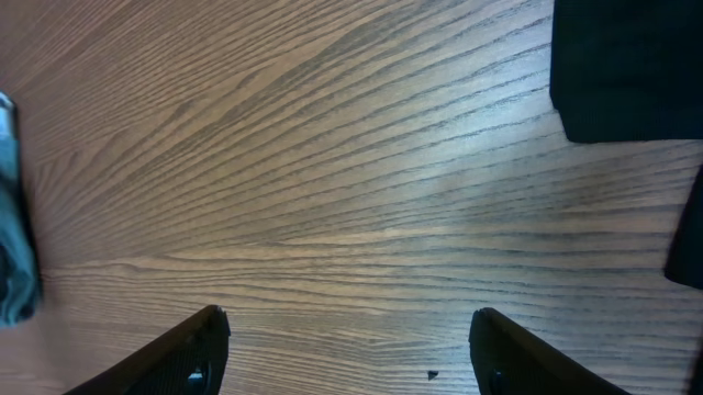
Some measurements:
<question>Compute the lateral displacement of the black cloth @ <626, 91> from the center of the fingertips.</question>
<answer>11.8 cm right, roughly.</answer>
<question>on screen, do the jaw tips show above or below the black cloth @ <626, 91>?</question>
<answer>The jaw tips appear below the black cloth @ <626, 91> in the frame.</answer>
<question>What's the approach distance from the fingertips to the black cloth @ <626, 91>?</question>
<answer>8.4 cm forward.</answer>
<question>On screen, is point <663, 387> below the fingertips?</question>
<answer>Yes.</answer>
